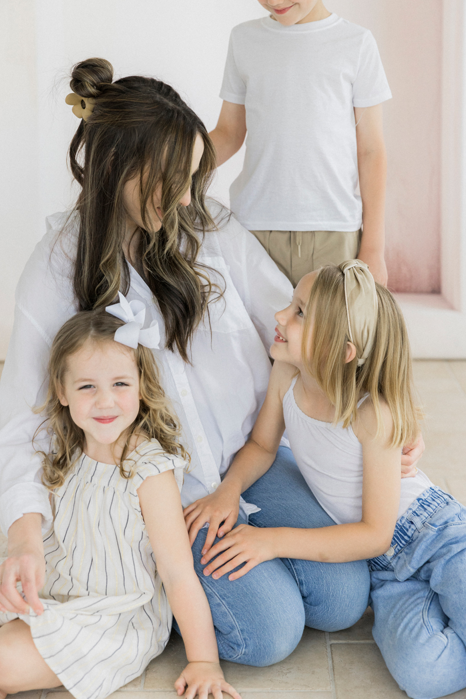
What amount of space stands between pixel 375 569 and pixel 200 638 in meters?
0.42

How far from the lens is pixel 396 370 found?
4.90 ft

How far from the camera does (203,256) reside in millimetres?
1670

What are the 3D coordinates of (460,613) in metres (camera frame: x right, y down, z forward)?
(0.43, 0.50, 1.39)

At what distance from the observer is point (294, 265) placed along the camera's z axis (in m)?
1.97

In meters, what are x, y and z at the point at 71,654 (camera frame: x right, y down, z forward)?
(-0.29, 0.55, 1.33)

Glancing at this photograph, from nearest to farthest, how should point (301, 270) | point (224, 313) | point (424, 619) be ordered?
1. point (424, 619)
2. point (224, 313)
3. point (301, 270)

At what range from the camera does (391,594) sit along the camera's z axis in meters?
1.51

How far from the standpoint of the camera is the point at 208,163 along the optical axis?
5.14 ft

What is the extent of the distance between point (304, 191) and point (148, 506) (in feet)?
3.14

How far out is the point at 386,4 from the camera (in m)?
3.28

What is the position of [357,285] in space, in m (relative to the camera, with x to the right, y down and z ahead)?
(0.25, -0.13, 1.46)

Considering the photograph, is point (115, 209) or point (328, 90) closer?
point (115, 209)

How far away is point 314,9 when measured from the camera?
1906 mm

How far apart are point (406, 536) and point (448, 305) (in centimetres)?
214

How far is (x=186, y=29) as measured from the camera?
3.24 m

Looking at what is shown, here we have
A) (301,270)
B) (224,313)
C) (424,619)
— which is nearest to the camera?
(424,619)

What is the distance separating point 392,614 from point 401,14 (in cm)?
274

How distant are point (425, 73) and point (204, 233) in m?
2.11

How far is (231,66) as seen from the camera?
203 cm

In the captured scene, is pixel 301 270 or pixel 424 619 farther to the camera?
pixel 301 270

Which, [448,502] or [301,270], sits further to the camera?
[301,270]

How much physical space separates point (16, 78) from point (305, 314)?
2324mm
